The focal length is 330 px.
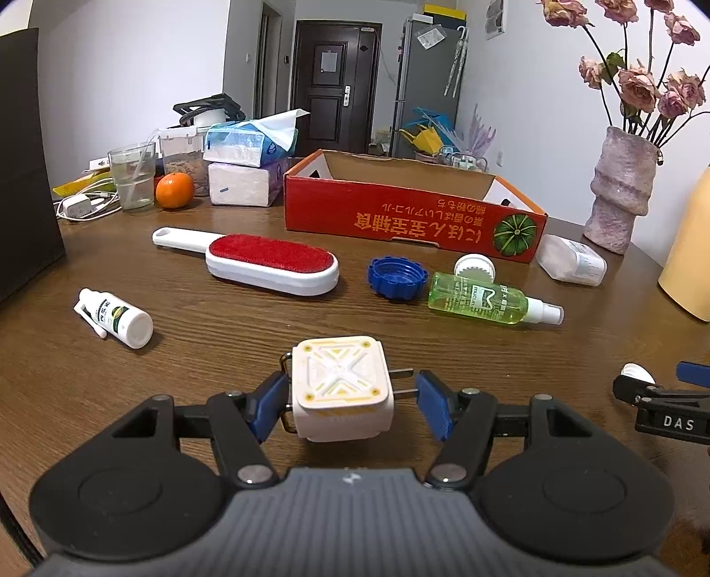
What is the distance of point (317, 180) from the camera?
360mm

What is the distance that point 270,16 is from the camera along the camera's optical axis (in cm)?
275.9

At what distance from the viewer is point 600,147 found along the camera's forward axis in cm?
80.5

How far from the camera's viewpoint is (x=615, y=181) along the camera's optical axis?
0.444m

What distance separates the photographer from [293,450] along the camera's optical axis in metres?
0.163

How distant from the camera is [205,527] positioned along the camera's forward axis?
0.041 metres

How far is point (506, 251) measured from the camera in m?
0.387

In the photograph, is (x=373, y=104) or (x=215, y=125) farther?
(x=373, y=104)

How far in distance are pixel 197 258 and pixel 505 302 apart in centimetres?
30.5

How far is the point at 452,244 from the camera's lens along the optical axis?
390mm

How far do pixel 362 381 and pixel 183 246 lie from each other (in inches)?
11.13

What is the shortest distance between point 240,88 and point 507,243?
3054 millimetres

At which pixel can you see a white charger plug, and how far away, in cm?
[341,391], 12.7 cm

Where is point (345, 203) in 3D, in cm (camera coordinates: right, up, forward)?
(-0.9, 10.6, 37.3)

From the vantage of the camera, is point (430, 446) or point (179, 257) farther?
point (179, 257)

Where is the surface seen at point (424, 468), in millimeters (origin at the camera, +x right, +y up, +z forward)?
(38, -93, 159)

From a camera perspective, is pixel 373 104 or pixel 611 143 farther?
pixel 373 104

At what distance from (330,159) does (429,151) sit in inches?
84.77
